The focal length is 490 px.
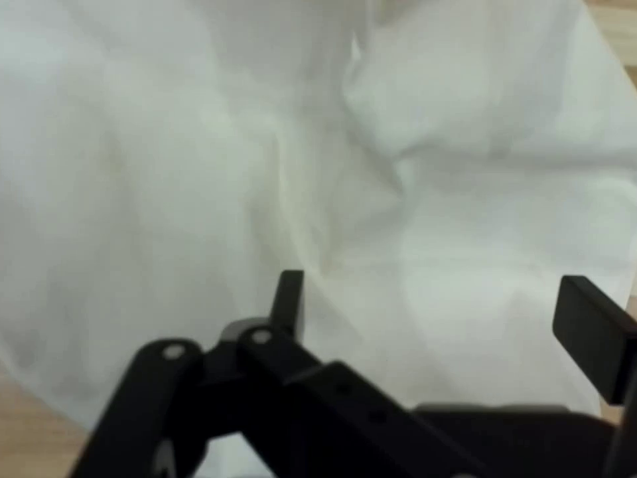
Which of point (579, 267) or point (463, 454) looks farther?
point (579, 267)

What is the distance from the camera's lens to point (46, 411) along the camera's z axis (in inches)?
12.18

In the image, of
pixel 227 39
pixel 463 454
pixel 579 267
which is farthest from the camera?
pixel 579 267

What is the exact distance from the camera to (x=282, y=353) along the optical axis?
0.357ft

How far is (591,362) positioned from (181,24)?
22.0cm

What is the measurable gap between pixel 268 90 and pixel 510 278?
0.17 metres

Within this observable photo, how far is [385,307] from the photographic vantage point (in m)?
0.28

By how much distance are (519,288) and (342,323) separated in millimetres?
107

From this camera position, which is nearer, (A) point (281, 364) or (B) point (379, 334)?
(A) point (281, 364)

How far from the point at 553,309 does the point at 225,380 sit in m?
0.23

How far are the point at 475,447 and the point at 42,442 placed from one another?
321 mm

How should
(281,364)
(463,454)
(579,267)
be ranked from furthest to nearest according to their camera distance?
(579,267)
(281,364)
(463,454)

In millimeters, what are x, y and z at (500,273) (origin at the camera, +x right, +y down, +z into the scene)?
(107, 20, 280)

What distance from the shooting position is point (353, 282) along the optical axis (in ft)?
0.91

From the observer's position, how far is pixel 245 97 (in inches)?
9.65

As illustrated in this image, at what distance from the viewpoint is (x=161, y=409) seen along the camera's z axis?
90 mm

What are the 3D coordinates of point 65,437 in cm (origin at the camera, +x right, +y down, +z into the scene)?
(-15.9, 12.5, 31.5)

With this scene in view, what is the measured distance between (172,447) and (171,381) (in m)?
0.01

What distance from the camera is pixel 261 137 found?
0.820 ft

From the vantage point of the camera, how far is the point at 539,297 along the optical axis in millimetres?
282

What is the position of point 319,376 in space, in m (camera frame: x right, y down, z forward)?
(0.000, 0.026, 0.094)

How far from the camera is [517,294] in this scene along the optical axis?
0.28 m

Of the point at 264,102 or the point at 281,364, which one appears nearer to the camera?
the point at 281,364
